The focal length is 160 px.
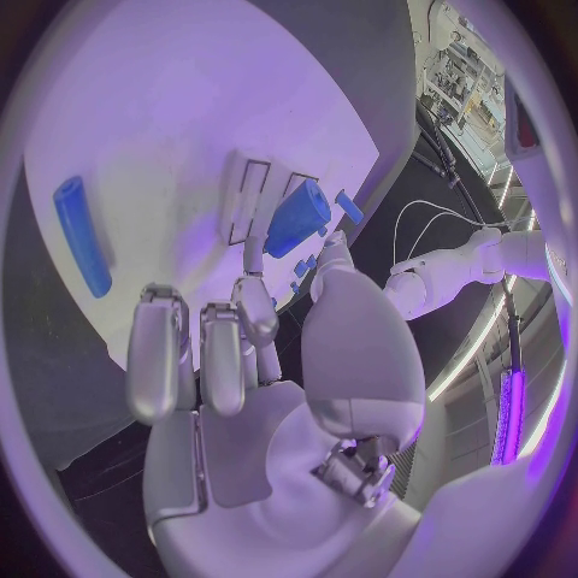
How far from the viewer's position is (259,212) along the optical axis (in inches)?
4.61

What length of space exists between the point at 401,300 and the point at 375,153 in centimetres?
23.7

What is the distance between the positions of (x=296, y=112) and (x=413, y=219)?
77.0cm

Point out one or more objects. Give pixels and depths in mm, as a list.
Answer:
- blue cylinder (298,217): 115 mm

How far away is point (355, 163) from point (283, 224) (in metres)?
0.162

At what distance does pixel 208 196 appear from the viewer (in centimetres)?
9.2

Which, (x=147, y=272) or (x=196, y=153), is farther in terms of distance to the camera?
(x=147, y=272)

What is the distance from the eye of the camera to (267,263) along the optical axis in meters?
0.211

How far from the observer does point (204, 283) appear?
0.145 metres

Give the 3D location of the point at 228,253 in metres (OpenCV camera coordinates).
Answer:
(-0.051, -0.025, 0.143)

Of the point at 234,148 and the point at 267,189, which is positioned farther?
the point at 267,189

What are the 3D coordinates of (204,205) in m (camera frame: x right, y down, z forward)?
(-0.051, -0.042, 0.093)

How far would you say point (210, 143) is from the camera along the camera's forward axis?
0.227 feet

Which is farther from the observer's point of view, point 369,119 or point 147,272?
point 369,119

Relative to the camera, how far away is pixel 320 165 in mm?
147

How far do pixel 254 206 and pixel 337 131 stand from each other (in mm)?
107

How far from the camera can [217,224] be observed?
0.112m

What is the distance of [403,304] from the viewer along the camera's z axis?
289mm
